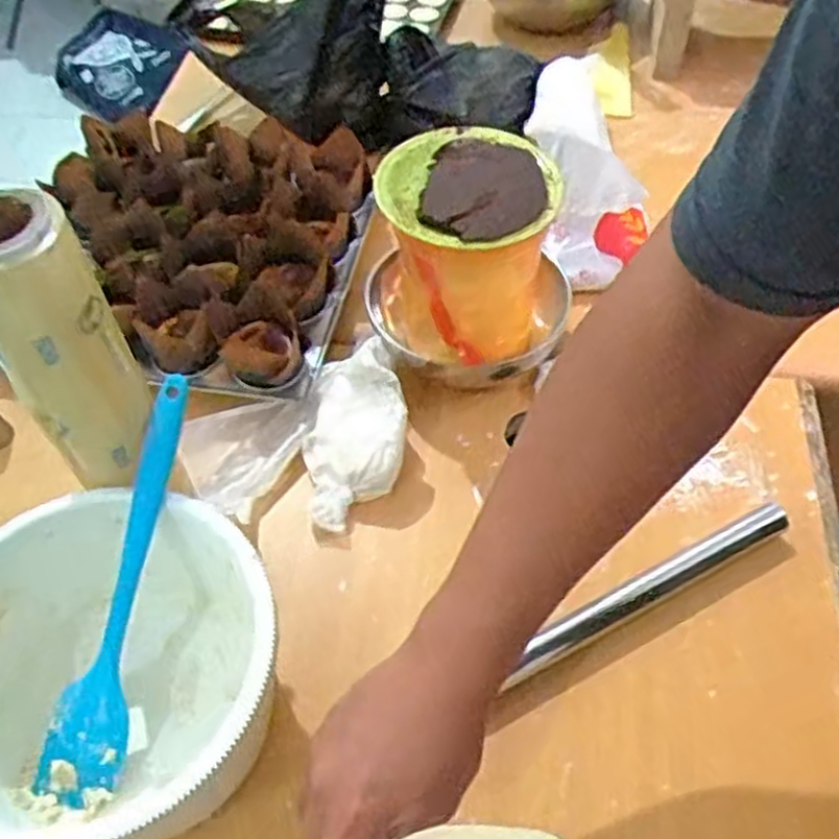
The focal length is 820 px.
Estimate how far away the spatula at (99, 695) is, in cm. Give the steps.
Opposite edges: (189, 387), (55, 800)
Real size ~ 27.0 cm
Size in the image = sqrt((189 - 55)**2 + (800 - 387)**2) = 434 px
Distance from the camera = focal length * real size / size in the image = 820 * 27.0 / 434 = 51.0 cm
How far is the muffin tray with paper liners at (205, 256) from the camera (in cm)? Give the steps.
Opposite edges: (40, 185), (368, 185)
Real size ~ 30.4 cm
Size in the image = 368 - 40 = 328 px
Distance from the camera = focal length * real size / size in the image = 820 * 30.4 / 328 = 76.0 cm
